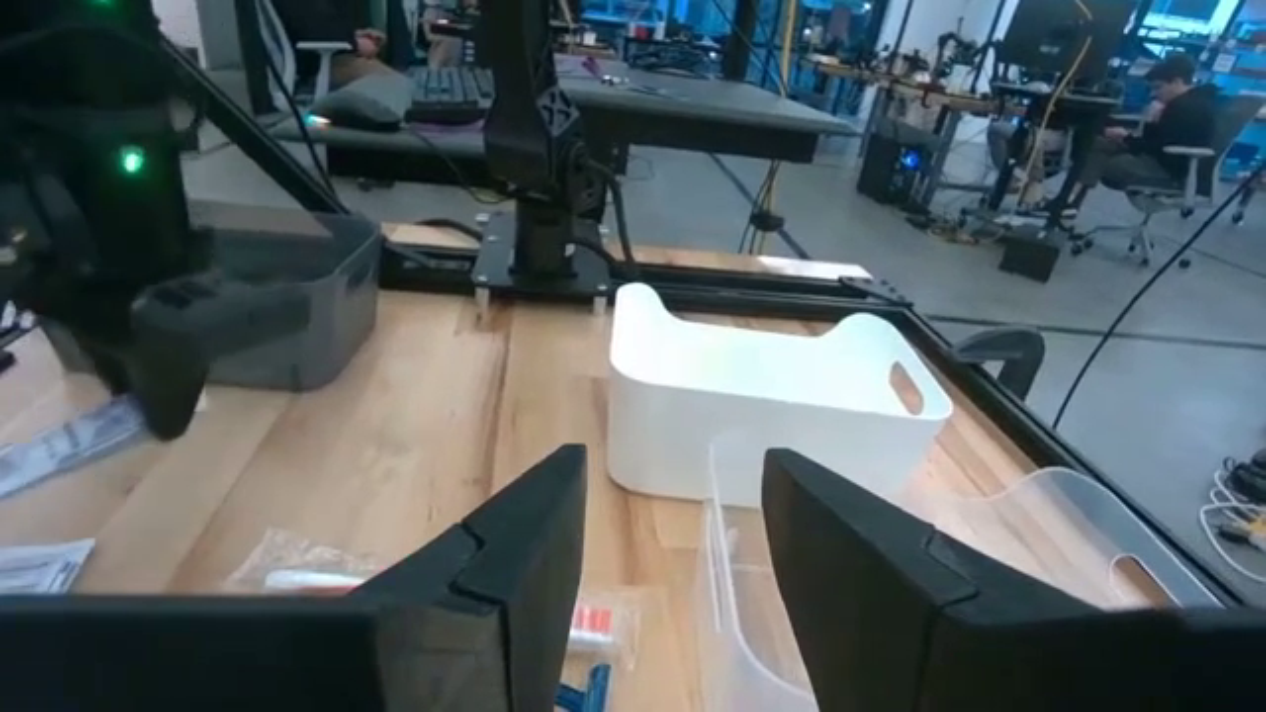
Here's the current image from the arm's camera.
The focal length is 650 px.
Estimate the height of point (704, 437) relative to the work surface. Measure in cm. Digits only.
4.9
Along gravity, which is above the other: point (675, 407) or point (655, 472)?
point (675, 407)
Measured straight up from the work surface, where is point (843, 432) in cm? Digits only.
6.4
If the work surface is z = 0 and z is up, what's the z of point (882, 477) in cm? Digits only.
3.5
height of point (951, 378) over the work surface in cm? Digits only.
0.0
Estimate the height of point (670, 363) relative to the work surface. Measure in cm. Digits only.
2.3
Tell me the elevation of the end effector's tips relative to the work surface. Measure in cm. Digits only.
18.9
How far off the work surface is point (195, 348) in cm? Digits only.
12.8
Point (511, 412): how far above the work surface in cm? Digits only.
0.0
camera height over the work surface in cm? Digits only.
25.9
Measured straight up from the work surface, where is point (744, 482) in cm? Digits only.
2.0
